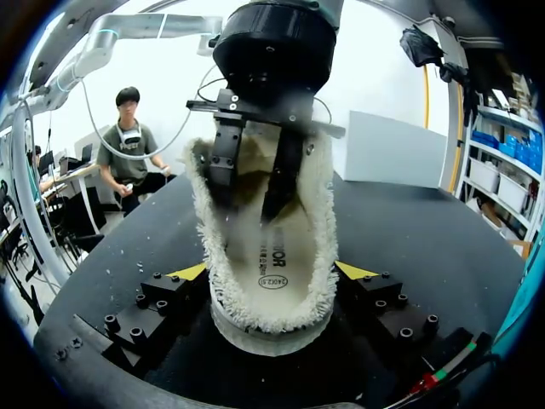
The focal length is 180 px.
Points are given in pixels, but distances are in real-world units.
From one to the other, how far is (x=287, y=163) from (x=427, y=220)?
230mm

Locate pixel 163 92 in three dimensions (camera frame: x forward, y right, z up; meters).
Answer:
(1.193, -0.999, 1.001)

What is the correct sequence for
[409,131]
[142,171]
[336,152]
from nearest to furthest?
[409,131] < [336,152] < [142,171]

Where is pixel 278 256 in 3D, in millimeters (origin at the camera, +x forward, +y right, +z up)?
(123, 3, -38)

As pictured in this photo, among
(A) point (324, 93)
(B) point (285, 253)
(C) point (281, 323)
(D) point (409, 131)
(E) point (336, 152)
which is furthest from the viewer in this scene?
(A) point (324, 93)

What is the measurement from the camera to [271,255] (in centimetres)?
12.4

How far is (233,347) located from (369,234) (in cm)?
16.9

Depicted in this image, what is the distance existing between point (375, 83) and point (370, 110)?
300 millimetres

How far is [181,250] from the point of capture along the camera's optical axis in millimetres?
151

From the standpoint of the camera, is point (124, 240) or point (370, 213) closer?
point (124, 240)

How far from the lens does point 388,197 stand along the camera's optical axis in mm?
267

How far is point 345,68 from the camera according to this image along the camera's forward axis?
1.17 m

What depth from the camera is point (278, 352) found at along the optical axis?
2.46 inches

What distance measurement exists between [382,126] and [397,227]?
0.21 m

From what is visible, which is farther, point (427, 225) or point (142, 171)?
point (142, 171)

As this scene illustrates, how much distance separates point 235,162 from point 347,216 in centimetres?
15.1

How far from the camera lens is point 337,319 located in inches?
3.67

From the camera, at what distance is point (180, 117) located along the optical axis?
4.302ft

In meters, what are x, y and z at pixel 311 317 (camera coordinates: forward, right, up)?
(0.064, 0.016, -0.049)

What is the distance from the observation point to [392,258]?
13.8cm

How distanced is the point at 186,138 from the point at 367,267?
170.2 cm

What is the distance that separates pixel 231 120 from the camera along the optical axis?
0.13 metres

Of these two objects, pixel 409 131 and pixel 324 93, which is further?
pixel 324 93
